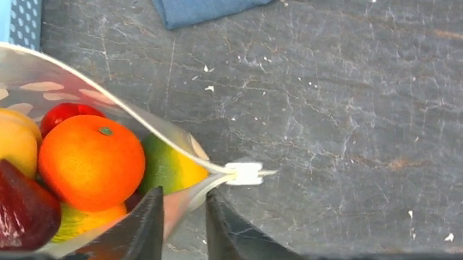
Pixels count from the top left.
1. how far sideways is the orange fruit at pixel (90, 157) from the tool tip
left: 6.2 cm
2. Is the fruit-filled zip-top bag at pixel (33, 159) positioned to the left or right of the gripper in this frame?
left
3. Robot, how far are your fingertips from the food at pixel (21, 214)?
~10.8 cm
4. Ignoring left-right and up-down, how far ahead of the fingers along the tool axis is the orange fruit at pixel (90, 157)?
~5.4 cm
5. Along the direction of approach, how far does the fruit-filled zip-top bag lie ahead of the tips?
~6.0 cm
